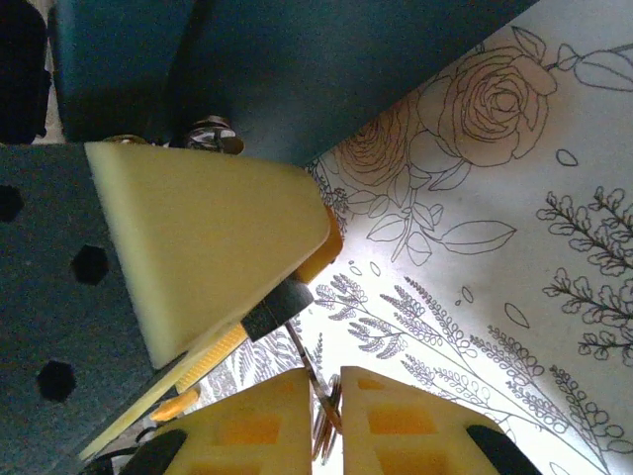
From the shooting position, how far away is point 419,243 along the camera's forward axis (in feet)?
0.365

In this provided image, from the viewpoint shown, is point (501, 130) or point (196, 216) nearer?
point (196, 216)

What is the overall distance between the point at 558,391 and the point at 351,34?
8.8cm

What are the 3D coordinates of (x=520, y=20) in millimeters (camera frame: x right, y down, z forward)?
(42, -45, 80)

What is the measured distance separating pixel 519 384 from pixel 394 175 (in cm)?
6.4

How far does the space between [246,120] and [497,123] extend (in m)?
0.059

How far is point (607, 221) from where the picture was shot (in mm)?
72

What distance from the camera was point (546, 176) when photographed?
0.263 ft

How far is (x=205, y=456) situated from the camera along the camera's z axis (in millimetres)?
58

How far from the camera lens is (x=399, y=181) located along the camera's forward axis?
11.4 cm

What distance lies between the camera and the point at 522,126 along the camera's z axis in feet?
0.271

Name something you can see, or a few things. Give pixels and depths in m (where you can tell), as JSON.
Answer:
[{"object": "tiny black padlock", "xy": [282, 308], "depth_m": 0.083}, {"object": "thin silvery key", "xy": [303, 350]}]

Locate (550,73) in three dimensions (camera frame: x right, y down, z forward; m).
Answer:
(0.046, -0.033, 0.077)

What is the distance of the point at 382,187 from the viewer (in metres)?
0.120

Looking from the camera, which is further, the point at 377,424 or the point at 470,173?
the point at 470,173

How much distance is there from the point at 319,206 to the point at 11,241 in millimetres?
53

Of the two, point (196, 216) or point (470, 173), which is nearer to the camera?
point (196, 216)

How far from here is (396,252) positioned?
4.71 inches
